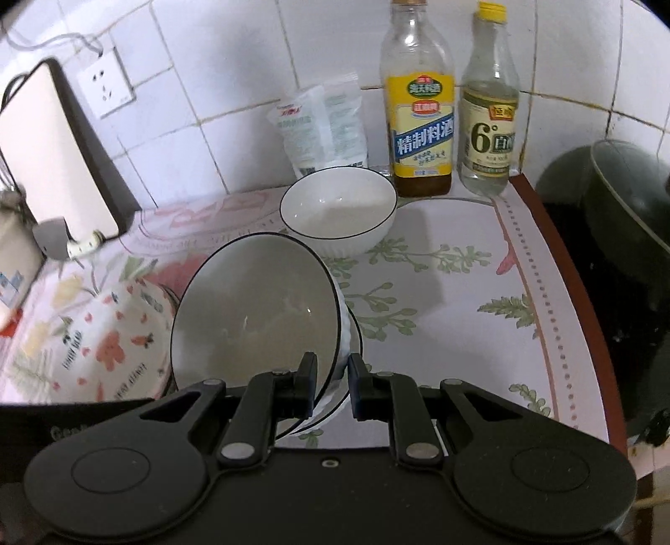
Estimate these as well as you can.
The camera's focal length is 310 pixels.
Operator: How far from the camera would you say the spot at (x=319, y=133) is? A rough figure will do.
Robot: The camera is separated from the spot at (x=319, y=133) by 340mm.
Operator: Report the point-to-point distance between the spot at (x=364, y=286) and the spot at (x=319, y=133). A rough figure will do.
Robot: The real-world distance between the spot at (x=364, y=286) and the spot at (x=319, y=133) is approximately 192mm.
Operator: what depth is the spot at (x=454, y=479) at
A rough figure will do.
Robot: The distance between the lens and the spot at (x=454, y=479) is 47mm.
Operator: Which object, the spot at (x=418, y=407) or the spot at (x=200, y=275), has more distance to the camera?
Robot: Looking at the spot at (x=418, y=407) and the spot at (x=200, y=275), the one further back is the spot at (x=200, y=275).
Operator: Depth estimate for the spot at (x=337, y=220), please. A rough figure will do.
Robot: The spot at (x=337, y=220) appears at a camera distance of 342mm.
